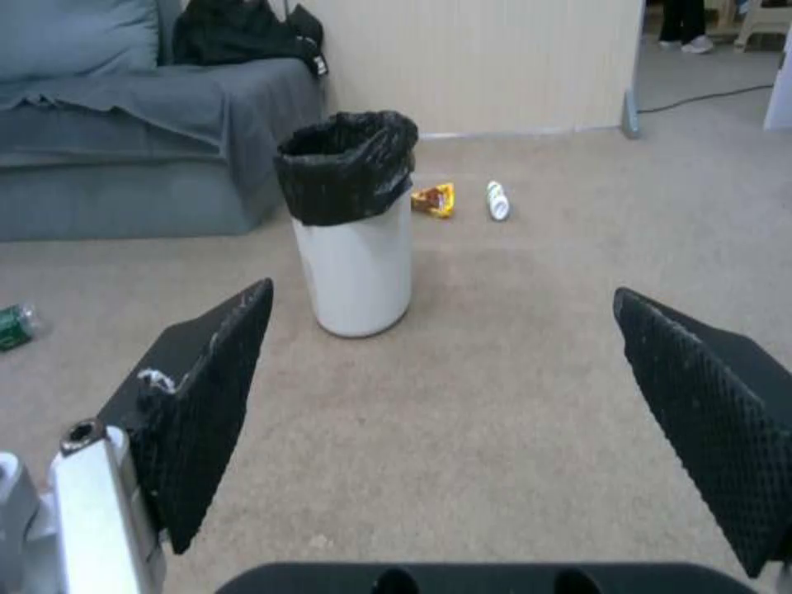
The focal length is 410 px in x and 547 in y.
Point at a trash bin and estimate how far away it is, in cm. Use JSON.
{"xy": [345, 167], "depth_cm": 59.8}
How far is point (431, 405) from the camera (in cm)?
60.0
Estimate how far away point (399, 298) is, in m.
0.74
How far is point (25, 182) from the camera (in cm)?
115.6
